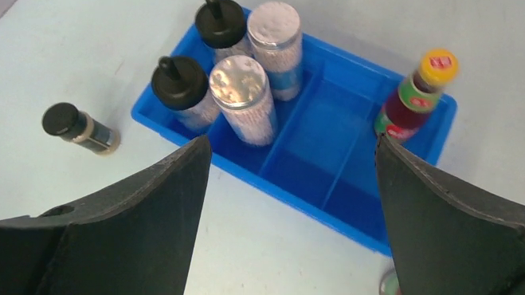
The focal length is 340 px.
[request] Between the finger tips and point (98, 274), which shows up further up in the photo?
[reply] The finger tips
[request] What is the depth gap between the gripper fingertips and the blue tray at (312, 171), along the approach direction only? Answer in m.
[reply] 0.141 m
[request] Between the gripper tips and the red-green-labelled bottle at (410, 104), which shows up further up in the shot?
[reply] The red-green-labelled bottle at (410, 104)
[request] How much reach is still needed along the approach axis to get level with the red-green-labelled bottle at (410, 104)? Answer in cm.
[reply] 14.0 cm
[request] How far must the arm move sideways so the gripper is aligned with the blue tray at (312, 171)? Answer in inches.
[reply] Right 1.0 in
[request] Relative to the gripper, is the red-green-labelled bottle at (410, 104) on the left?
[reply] No
